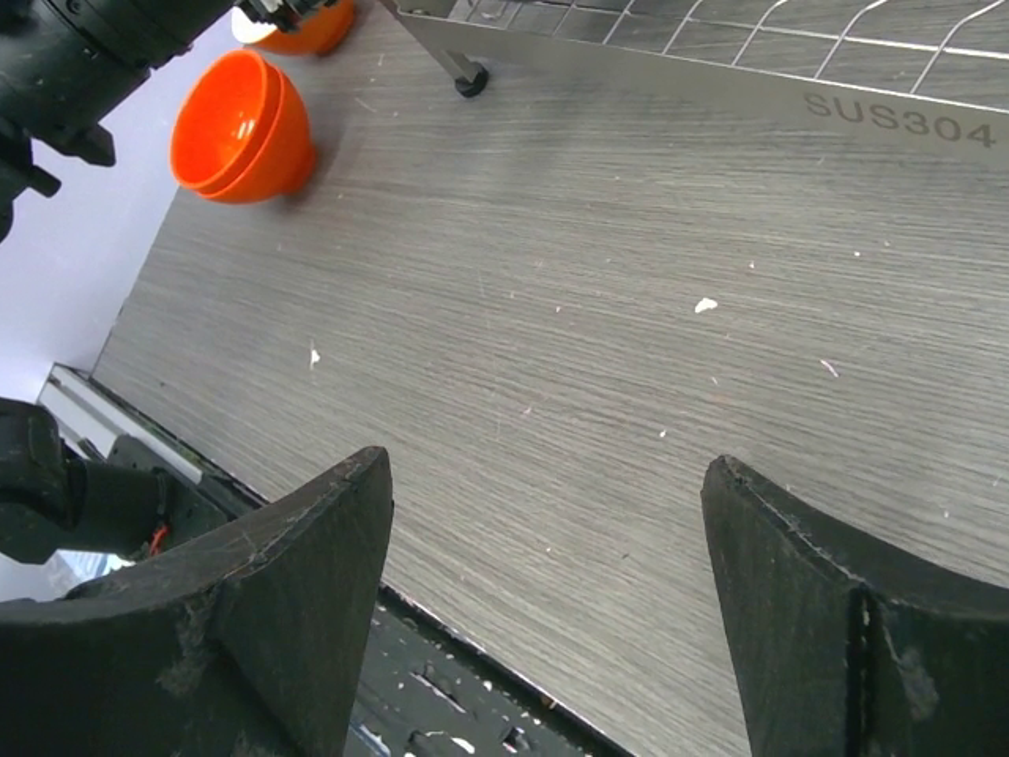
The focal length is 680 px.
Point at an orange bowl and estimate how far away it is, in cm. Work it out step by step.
Pixel: (230, 106)
Endpoints: (182, 184), (263, 62)
Apparent span = √((263 − 182)² + (184 − 62)²) = 146 px
True span ≈ 10.9 cm
Distance = focal length × true span / apparent span = 680 × 10.9 / 146 = 50.8 cm
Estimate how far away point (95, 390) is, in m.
0.636
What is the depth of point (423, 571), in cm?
36.2
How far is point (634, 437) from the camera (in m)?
0.317
